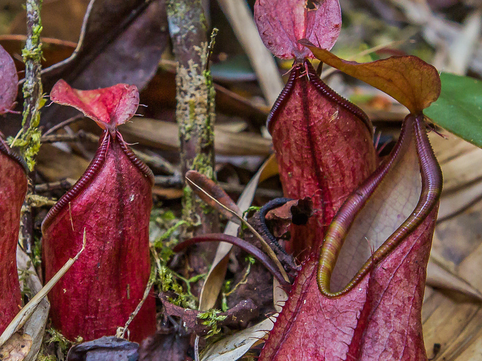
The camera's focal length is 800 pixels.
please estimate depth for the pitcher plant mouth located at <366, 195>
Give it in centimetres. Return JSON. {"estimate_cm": 25.2}
